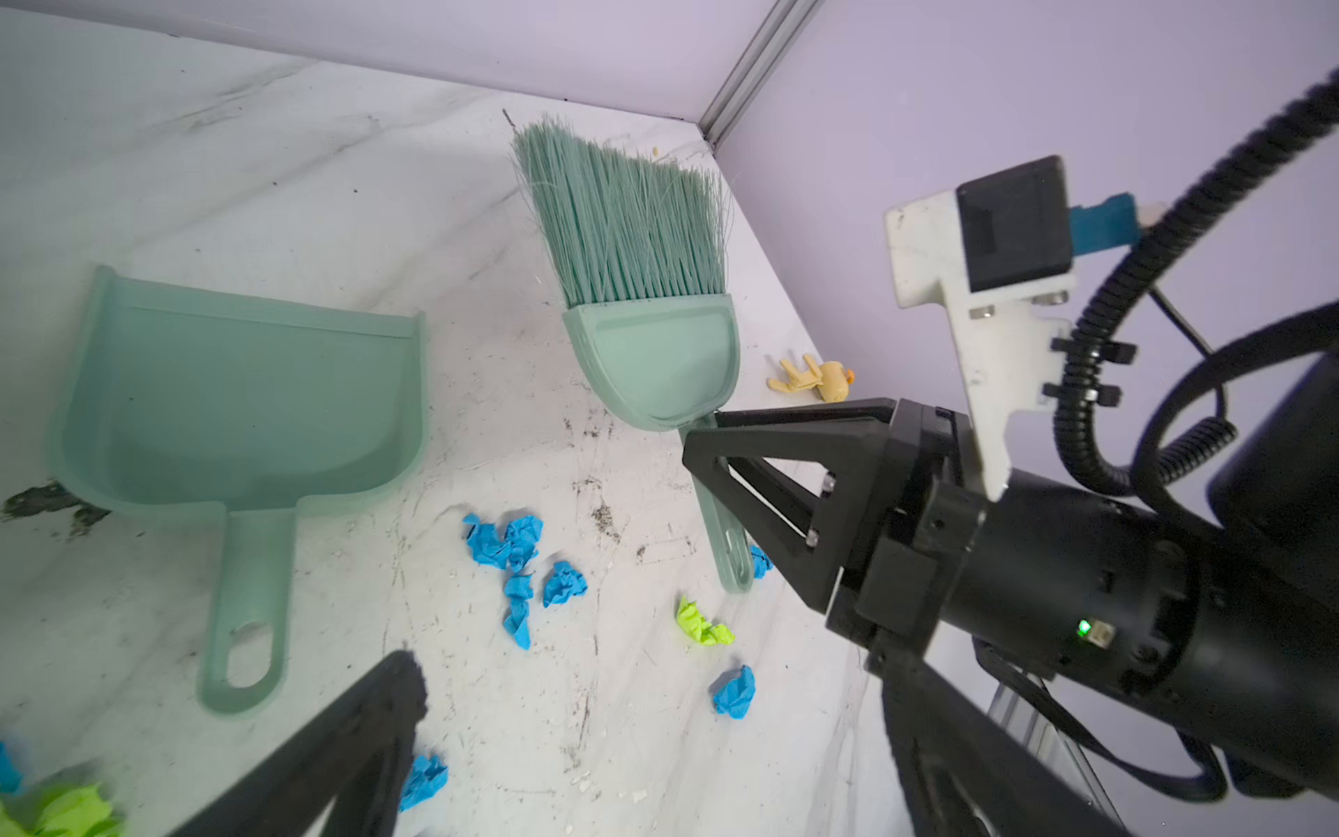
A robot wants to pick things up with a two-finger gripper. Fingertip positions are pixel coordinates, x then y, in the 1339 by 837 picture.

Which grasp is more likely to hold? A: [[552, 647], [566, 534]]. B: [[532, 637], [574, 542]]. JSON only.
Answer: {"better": "A", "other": "blocked"}

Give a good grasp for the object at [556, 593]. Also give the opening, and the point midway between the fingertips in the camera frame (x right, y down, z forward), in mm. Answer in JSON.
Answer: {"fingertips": [[552, 547], [570, 620]], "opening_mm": 43, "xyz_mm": [-60, 100, 296]}

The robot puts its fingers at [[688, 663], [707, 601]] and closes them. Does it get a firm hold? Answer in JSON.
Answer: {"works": true}

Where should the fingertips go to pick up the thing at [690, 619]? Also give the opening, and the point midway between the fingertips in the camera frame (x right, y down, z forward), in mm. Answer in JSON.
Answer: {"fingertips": [[683, 672], [711, 594]], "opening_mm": 55, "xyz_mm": [29, 145, 333]}

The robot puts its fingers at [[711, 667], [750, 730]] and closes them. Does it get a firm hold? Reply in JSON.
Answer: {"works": true}

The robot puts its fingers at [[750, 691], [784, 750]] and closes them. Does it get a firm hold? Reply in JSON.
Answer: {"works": false, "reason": "finger_hits_object"}

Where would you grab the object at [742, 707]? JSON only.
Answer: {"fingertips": [[717, 665], [750, 727]]}

